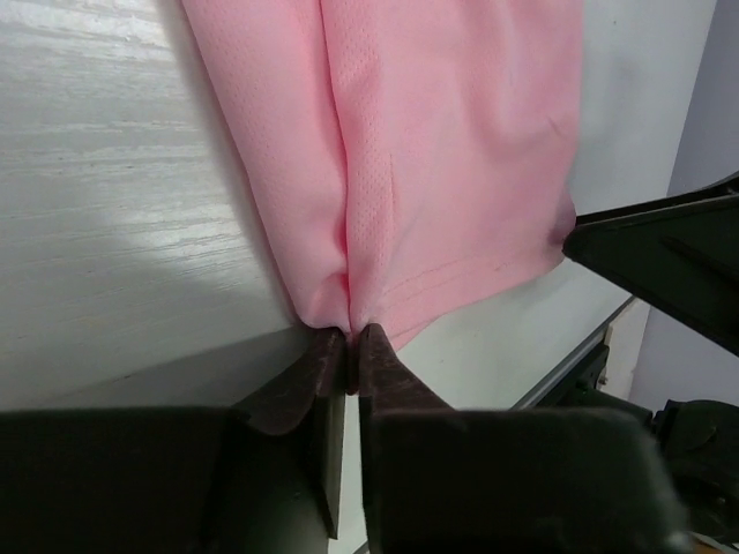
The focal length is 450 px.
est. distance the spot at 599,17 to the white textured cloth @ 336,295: Not in the image
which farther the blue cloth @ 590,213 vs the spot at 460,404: Not visible
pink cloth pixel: 439,162
